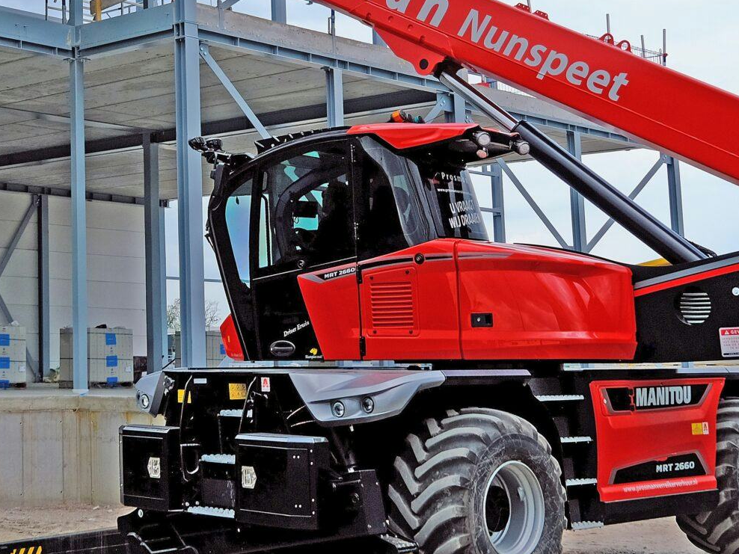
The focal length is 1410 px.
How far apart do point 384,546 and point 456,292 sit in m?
1.66

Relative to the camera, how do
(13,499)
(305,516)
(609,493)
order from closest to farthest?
(305,516), (609,493), (13,499)

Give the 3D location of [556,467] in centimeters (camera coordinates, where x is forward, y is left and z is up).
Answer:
(850, -110, -113)

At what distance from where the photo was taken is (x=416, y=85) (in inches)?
736

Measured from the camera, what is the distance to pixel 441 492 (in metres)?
7.90

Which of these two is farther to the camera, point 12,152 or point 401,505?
point 12,152

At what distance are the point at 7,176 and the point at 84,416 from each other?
47.6 ft

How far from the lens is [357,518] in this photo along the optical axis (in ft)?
25.4

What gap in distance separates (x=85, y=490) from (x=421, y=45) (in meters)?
7.01

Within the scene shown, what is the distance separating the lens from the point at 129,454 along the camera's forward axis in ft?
30.0

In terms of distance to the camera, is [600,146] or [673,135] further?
[600,146]

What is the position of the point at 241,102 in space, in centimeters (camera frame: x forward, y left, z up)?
(1488, 136, 186)

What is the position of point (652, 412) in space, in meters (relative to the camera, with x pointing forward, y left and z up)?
(9.51, -1.86, -0.89)

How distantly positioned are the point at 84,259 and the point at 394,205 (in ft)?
25.3

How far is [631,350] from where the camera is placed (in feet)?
31.2

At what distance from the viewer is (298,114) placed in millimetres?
21535

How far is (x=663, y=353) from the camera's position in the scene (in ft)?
31.7

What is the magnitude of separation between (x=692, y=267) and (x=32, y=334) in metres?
21.8

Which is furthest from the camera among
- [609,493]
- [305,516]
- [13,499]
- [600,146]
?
[600,146]

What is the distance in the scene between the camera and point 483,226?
365 inches

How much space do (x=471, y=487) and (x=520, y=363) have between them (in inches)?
54.2

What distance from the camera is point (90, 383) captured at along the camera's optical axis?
22.4m

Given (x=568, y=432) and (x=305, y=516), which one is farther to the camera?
(x=568, y=432)
